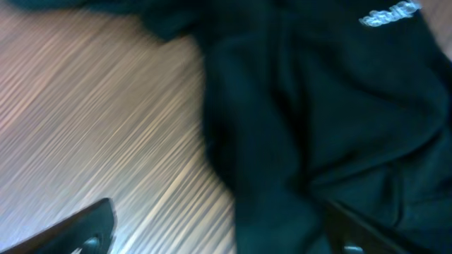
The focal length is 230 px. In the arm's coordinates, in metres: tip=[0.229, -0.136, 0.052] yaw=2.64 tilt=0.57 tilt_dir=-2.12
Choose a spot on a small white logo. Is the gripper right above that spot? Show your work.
Small white logo: pixel (404, 13)
Going straight down, the gripper lands at: (220, 190)
Gap right in the picture ≈ 0.141 m
Gap up in the picture ≈ 0.134 m
Picture right, in the arm's axes = (cos(yaw), sin(yaw)) = (cos(2.64), sin(2.64)) = (-0.877, 0.481)
Picture up, in the arm's axes = (-sin(yaw), cos(yaw)) = (-0.481, -0.877)
Move = gap right × picture right + gap up × picture up = 0.141 × (-0.877, 0.481) + 0.134 × (-0.481, -0.877) = (-0.188, -0.050) m
New position = tip + move = (0.229, -0.136) + (-0.188, -0.050) = (0.041, -0.186) m
Length of the move = √((-0.188)² + (-0.050)²) = 0.195 m
Lined up (within 0.02 m)? 0.195 ≥ 0.02, so no
